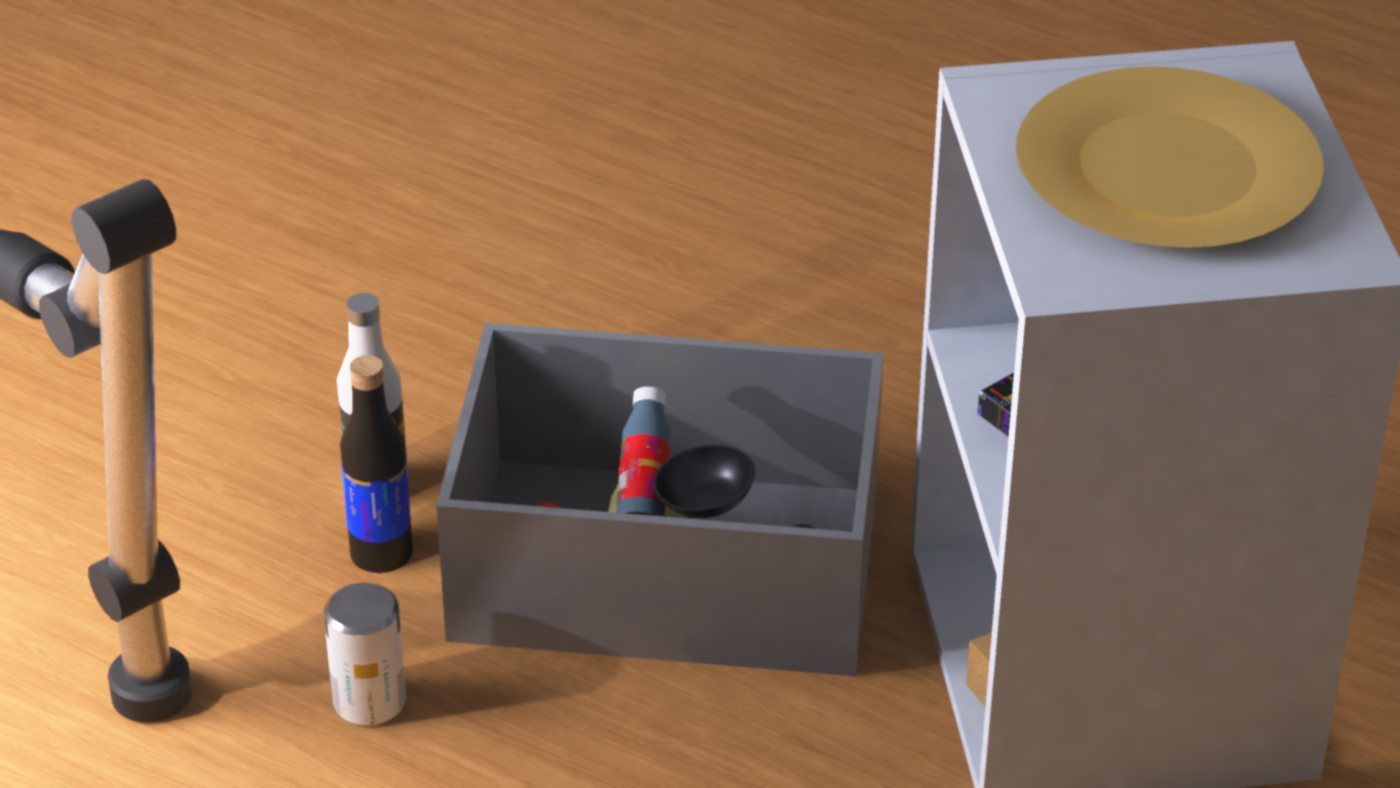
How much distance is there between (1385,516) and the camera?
10.211 ft

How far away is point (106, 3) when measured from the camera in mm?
3785

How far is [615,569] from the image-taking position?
113.89 inches

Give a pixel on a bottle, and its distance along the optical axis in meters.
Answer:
(643, 454), 2.955 meters

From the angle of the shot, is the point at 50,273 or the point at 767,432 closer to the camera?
the point at 50,273

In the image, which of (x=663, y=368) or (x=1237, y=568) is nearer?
(x=1237, y=568)

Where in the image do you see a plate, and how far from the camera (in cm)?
[1169,156], 260.8 cm

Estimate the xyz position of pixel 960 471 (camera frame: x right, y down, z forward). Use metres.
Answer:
(0.242, 0.072, 2.990)

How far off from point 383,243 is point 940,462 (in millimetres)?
756

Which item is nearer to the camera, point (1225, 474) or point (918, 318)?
point (1225, 474)

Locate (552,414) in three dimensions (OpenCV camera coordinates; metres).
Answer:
(-0.143, 0.020, 3.117)

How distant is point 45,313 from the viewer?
265.1 cm

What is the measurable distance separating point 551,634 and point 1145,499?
2.052ft

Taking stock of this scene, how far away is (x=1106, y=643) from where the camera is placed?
2.701 metres

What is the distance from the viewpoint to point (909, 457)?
10.419 ft

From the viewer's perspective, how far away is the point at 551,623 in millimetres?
2946

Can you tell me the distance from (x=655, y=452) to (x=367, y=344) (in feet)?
0.952

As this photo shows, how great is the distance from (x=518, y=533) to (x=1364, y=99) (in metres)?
1.276

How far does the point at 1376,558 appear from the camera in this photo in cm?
306.7
